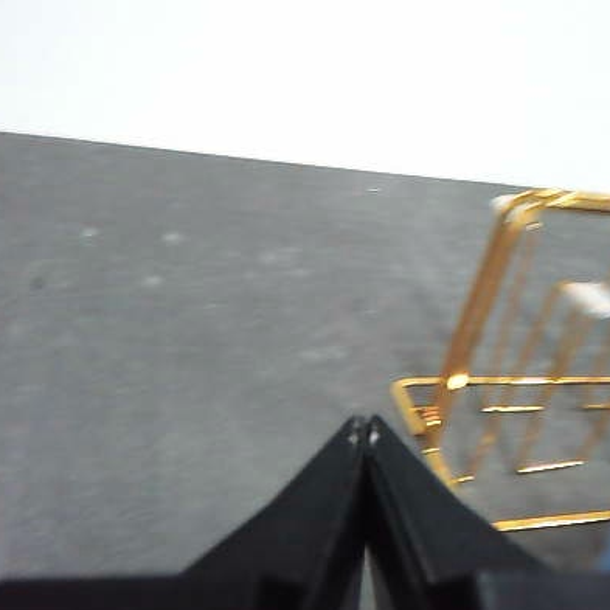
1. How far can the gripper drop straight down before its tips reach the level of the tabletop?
about 20.0cm
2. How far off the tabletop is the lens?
about 29.0cm
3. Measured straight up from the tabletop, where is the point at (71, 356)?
about 0.0cm
